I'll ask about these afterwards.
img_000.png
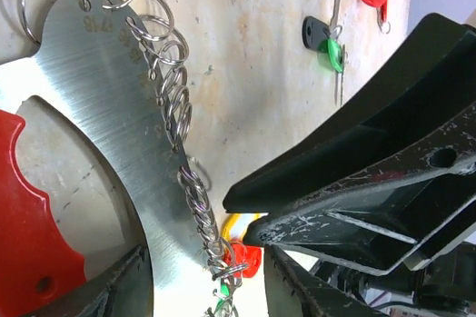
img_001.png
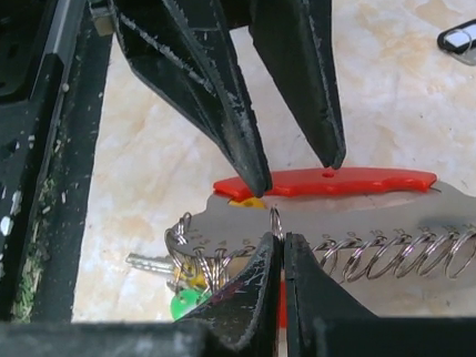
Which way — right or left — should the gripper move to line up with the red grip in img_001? right
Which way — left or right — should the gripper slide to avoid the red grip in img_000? right
